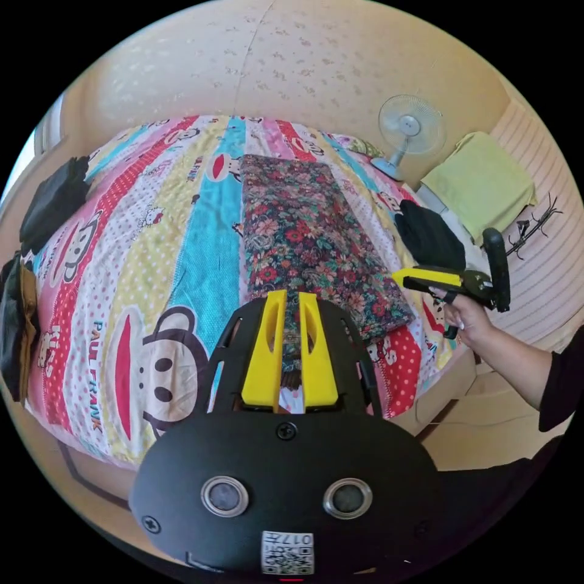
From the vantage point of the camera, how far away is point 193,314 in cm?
23.5

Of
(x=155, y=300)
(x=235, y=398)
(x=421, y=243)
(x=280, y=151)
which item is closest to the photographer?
(x=235, y=398)

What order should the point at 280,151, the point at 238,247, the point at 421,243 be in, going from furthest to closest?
the point at 280,151
the point at 421,243
the point at 238,247

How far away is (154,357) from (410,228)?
73.8 cm

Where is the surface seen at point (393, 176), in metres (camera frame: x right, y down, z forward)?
(0.664, -0.812, 0.860)

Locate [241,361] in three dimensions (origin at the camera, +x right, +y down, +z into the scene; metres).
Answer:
(-0.024, 0.029, 0.075)

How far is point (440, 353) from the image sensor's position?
0.306 meters

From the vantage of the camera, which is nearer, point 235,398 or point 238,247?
point 235,398

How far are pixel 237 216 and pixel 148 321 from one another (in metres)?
0.279

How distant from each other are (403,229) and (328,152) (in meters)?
0.620

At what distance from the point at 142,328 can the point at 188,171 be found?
1.500 feet

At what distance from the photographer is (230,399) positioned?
0.194 ft

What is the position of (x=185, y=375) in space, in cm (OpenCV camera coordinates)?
(-14.9, 10.4, 19.2)

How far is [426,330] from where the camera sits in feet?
1.090

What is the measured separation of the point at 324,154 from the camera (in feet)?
2.276

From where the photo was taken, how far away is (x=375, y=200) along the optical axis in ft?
1.919

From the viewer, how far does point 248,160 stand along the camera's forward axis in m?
0.396

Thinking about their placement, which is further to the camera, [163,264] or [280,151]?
[280,151]

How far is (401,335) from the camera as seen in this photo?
297 mm

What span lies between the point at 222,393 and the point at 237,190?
47.1 cm

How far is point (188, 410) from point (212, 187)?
483 millimetres

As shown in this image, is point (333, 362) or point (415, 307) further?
point (415, 307)

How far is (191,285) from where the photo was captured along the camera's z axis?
0.836 feet
